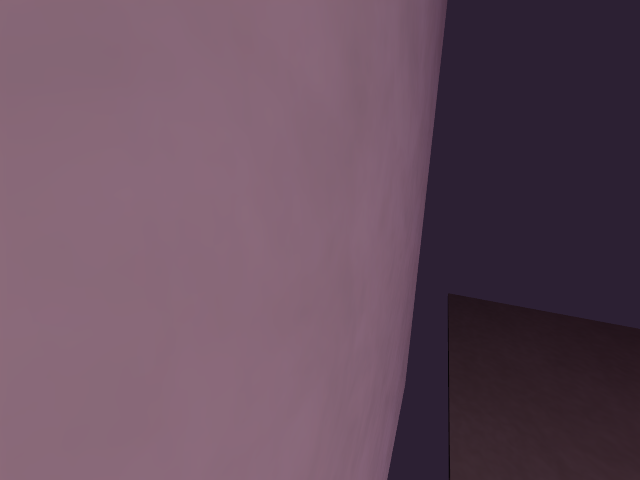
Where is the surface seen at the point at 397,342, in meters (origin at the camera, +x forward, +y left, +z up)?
(0.783, -0.246, -0.325)

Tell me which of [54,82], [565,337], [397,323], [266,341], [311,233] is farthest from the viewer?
[565,337]

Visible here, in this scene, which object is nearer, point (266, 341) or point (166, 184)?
point (166, 184)

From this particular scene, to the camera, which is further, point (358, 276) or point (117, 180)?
point (358, 276)

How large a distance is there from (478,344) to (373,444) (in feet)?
5.804

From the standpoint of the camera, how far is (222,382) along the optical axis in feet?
0.344

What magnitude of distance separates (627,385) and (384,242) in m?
2.320

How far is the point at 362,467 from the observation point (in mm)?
456

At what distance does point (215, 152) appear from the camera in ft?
0.290

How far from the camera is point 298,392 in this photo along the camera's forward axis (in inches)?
6.81

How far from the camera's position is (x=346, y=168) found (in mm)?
206

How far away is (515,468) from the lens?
3.688 ft

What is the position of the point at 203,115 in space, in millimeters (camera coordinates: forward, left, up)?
(82, 39, 42)

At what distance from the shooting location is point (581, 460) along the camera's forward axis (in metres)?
1.151

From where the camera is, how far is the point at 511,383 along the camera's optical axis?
1558 millimetres

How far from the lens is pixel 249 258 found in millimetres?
111

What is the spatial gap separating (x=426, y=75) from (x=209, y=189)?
2.501ft

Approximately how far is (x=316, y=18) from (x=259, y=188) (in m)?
0.107

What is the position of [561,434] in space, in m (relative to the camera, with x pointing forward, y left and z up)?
(1.262, -1.236, -0.995)

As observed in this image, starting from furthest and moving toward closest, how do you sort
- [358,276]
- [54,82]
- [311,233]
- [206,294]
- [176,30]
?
[358,276], [311,233], [206,294], [176,30], [54,82]

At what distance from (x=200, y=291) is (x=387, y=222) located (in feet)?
1.135

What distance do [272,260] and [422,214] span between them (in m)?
1.149

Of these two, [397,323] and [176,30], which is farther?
[397,323]
